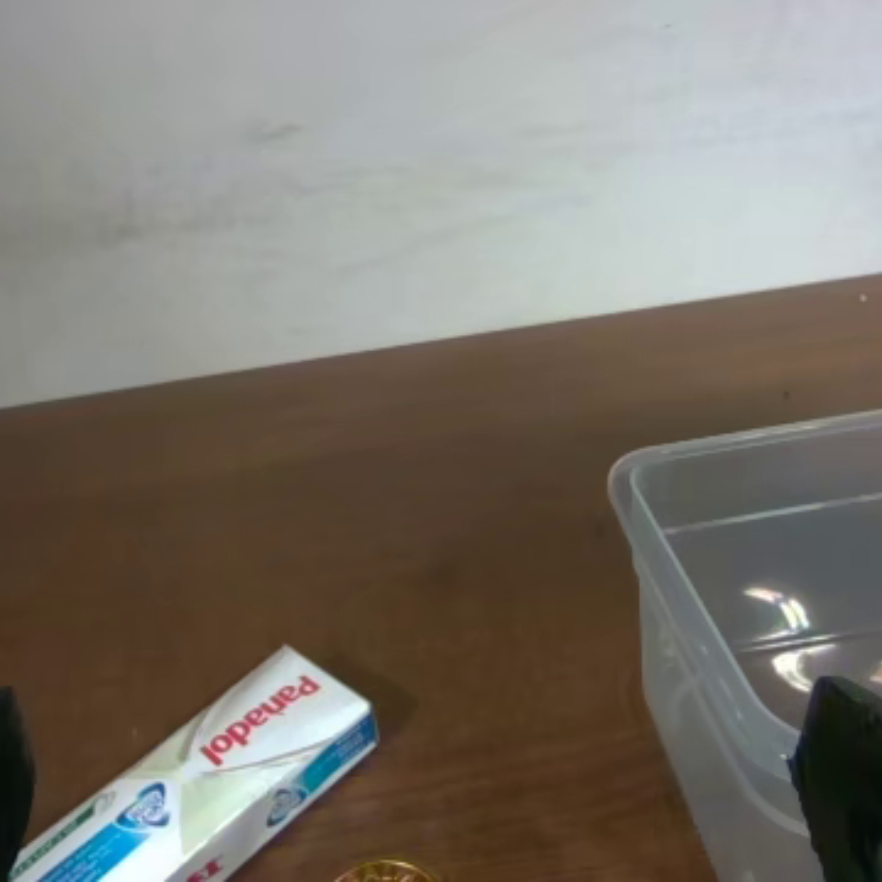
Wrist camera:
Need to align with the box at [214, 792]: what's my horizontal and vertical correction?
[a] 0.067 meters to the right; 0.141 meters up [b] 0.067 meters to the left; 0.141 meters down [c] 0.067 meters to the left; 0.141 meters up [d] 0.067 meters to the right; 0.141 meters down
[b] 0.067 meters to the left; 0.141 meters down
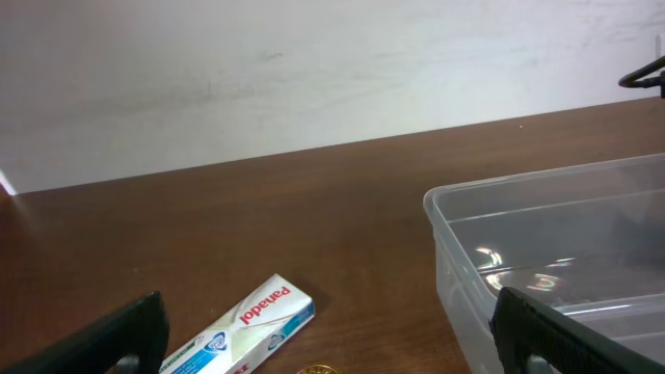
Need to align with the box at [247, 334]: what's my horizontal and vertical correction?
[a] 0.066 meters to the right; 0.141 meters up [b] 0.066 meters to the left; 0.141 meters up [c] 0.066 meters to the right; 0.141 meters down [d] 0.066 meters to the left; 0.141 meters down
[d] 0.066 meters to the left; 0.141 meters down
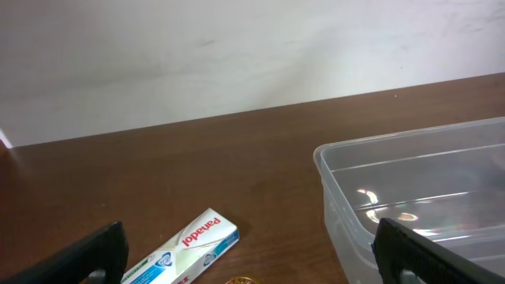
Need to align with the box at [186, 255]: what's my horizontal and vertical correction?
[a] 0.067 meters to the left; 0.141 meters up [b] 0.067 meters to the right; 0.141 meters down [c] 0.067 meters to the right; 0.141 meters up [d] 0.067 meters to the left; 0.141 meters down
[d] 0.067 meters to the left; 0.141 meters down
